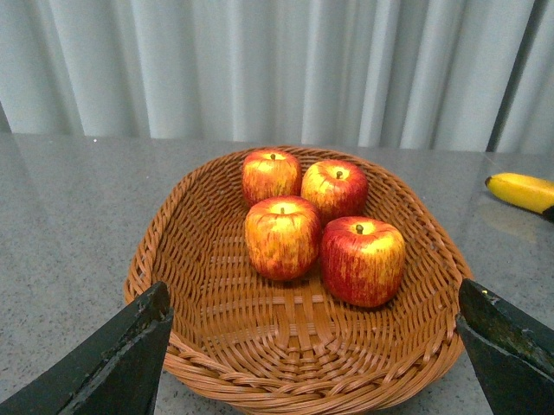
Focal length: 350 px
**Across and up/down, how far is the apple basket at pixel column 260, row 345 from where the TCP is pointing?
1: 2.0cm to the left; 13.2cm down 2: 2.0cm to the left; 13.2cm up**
1

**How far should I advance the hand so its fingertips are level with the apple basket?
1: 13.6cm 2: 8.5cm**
2

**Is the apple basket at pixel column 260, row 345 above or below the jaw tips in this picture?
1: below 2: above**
1

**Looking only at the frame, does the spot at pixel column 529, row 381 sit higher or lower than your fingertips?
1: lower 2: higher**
1

